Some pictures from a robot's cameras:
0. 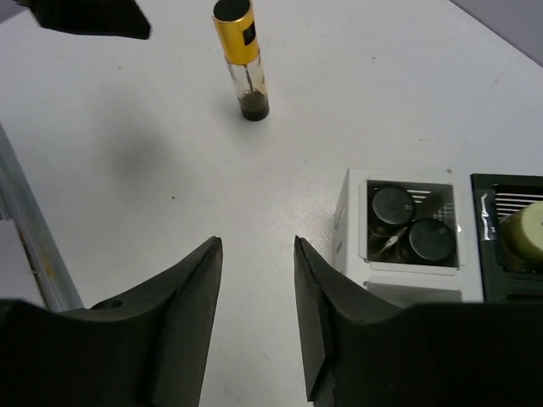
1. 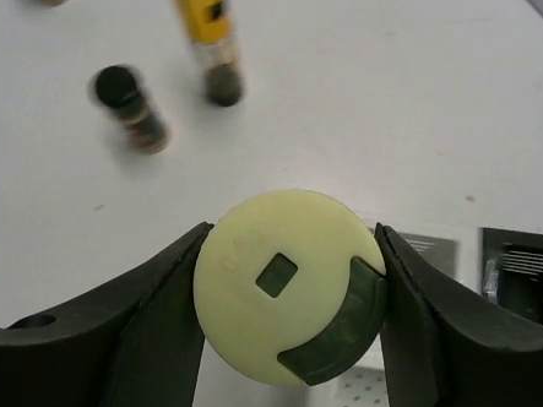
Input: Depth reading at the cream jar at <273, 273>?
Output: Close to 11.2cm.
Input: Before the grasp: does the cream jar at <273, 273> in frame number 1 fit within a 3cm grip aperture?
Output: no
